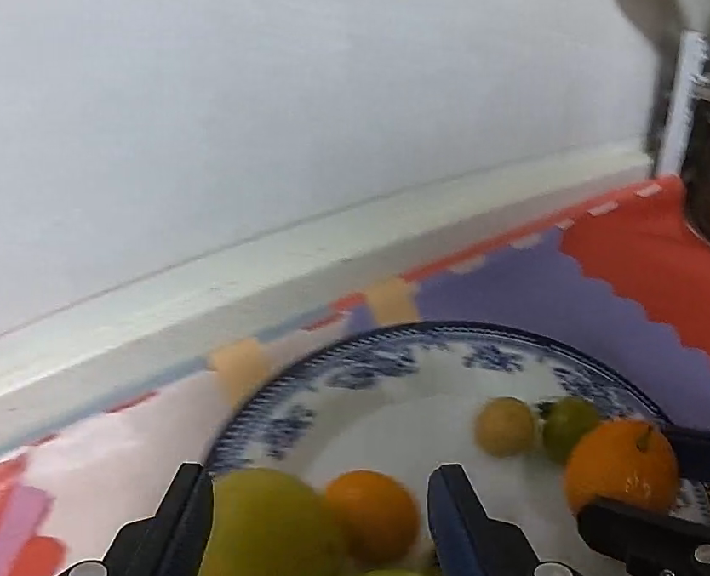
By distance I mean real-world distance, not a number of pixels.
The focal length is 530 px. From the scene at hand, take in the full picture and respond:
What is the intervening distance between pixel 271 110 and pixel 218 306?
0.302 feet

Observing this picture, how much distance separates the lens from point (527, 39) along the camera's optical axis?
0.277 metres

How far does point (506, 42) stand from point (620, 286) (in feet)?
0.555

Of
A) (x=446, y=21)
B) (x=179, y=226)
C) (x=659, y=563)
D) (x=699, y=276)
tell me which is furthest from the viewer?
(x=699, y=276)

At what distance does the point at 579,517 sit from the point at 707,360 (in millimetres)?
191

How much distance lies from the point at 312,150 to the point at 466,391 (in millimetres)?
134

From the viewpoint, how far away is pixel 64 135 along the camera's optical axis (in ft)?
0.562

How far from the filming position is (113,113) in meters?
0.179

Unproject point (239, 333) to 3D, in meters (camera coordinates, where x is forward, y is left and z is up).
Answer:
(0.247, 0.055, -0.022)

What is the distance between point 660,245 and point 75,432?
404mm

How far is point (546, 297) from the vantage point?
0.296 m

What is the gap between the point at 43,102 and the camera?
16.0 centimetres

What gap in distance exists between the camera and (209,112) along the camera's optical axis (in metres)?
0.202

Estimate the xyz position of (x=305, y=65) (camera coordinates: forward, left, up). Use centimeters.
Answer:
(21.5, 2.0, 9.8)

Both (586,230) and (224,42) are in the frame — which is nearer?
(224,42)

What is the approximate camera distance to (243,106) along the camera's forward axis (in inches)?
8.26

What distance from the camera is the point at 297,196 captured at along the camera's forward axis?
0.819 feet

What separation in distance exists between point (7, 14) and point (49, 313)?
12.8 centimetres

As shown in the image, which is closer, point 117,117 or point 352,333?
point 117,117

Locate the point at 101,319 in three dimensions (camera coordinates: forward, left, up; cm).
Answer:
(21.4, 11.3, -1.2)

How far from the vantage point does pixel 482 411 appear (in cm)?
20.9

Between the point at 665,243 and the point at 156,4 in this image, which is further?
the point at 665,243

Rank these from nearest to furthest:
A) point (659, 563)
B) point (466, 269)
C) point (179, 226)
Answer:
point (659, 563) < point (179, 226) < point (466, 269)
